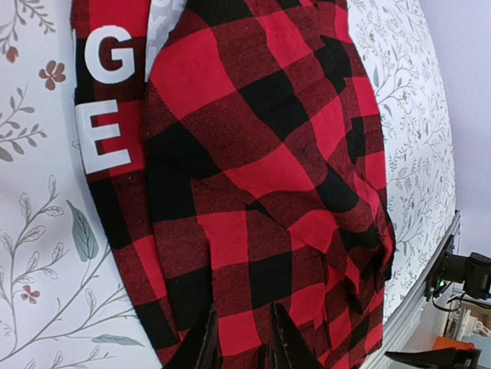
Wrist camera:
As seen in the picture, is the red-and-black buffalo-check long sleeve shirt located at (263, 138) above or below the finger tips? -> above
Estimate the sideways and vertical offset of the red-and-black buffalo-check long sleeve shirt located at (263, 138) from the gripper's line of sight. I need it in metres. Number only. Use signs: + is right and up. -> (0.010, 0.048)
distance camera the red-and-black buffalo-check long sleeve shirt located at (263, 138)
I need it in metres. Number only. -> 0.139
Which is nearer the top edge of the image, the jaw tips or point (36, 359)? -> the jaw tips
